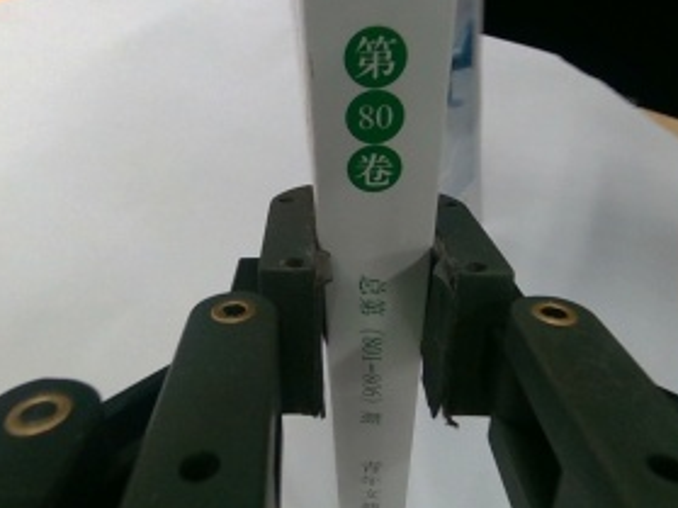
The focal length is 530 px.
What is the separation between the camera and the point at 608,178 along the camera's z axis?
0.330m

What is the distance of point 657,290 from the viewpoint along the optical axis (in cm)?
27.2

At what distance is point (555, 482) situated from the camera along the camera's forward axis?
0.069m

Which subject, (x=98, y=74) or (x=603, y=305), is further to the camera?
(x=98, y=74)

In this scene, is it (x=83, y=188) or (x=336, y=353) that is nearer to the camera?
(x=336, y=353)

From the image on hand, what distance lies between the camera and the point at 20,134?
29.1 centimetres

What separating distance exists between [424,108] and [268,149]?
245mm

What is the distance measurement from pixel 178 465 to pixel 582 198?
1.027 feet

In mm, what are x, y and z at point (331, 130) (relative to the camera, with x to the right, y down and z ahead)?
(-1, -18, 75)

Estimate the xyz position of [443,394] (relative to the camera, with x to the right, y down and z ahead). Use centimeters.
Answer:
(1.7, 2.3, 8.8)

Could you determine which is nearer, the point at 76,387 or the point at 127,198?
the point at 76,387

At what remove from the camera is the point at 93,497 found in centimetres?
5.7

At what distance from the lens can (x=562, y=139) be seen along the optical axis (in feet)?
1.153

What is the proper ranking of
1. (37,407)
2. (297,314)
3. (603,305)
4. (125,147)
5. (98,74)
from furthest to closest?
(98,74) > (125,147) > (603,305) > (297,314) > (37,407)

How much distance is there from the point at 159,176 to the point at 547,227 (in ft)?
0.707

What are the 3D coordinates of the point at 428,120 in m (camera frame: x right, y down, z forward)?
(0.013, -0.019, 0.074)

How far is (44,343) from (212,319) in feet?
0.560

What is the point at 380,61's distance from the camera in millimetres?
69

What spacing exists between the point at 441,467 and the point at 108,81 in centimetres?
30.1

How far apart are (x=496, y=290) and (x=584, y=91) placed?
0.376m

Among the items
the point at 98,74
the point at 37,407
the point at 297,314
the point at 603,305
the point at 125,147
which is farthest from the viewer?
the point at 98,74

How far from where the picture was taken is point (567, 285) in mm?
267

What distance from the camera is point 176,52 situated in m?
0.366
